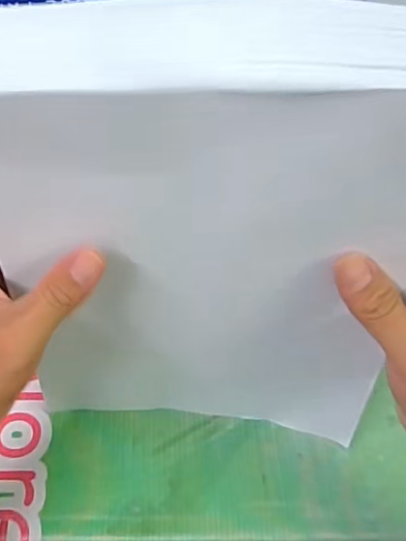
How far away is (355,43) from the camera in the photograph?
21.9 cm

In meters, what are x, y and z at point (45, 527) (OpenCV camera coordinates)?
(-0.103, 0.162, 0.354)

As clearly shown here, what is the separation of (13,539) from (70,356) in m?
0.118

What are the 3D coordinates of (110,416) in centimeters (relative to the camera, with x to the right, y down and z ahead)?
(-6.9, 10.4, 39.9)

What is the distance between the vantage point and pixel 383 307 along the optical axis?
26.6 cm

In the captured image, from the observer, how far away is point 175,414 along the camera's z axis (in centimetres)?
40.3

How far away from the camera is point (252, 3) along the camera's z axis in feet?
0.730

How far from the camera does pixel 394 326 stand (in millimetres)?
264

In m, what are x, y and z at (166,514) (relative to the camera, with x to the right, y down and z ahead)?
(-0.027, 0.155, 0.367)

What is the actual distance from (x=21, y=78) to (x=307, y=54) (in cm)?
11.8

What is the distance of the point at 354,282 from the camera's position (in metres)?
0.267

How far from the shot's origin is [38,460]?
1.238 feet

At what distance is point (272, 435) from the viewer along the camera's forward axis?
402 millimetres

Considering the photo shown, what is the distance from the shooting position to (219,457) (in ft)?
1.280
